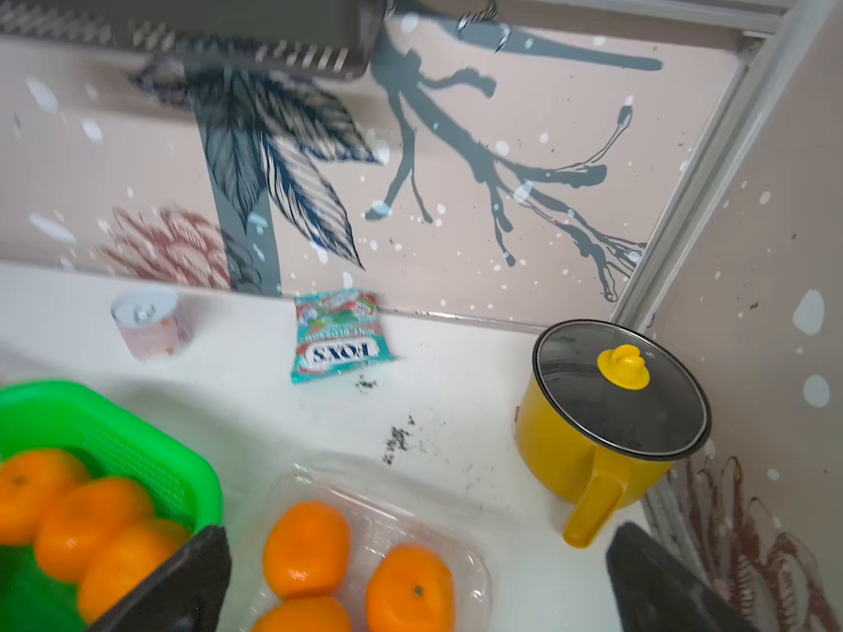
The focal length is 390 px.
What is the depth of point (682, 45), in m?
0.422
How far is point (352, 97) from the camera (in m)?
0.490
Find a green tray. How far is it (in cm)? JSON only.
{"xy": [71, 423], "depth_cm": 36.1}
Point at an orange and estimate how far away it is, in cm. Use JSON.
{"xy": [304, 560], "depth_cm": 31.2}
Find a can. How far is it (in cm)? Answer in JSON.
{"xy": [143, 311], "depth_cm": 49.1}
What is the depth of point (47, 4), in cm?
31.4
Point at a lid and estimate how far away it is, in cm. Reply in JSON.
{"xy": [619, 388], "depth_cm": 37.4}
